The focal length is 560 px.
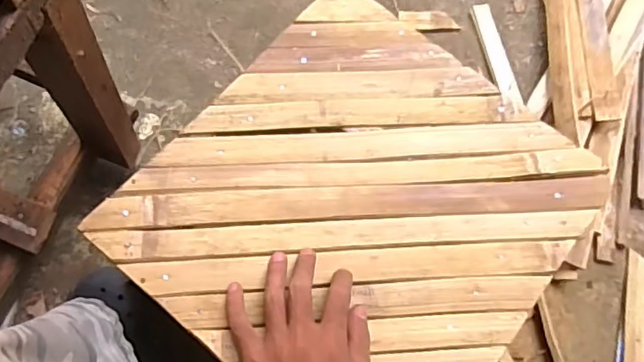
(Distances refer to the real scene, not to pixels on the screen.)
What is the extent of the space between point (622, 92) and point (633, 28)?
4.79 inches

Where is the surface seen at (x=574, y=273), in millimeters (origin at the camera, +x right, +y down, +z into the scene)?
(345, 129, 819)

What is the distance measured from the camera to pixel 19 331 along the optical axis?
1.062 feet

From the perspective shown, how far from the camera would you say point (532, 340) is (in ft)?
2.644

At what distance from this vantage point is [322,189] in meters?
0.525

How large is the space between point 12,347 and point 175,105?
22.81 inches

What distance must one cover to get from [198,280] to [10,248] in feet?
1.090

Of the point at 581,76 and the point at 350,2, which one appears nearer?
the point at 350,2

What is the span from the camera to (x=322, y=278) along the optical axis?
1.617 ft

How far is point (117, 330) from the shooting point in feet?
1.629

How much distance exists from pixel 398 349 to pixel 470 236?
12.5 cm

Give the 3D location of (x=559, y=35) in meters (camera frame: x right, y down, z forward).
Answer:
(0.365, -0.226, 0.936)

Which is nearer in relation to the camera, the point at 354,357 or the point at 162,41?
the point at 354,357

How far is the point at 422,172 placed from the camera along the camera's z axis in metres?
0.542

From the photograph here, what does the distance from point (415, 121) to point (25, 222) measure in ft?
1.546

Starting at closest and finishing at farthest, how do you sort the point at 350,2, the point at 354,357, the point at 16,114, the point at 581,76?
the point at 354,357
the point at 350,2
the point at 16,114
the point at 581,76

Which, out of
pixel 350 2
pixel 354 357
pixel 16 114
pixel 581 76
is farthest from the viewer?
pixel 581 76

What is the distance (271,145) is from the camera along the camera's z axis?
1.765 ft

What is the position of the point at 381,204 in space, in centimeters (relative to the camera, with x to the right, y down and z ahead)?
(5.3, 2.3, 52.6)

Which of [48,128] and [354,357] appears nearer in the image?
[354,357]

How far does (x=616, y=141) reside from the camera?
35.50 inches

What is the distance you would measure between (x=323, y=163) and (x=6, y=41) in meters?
0.288

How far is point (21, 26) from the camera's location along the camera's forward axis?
384mm
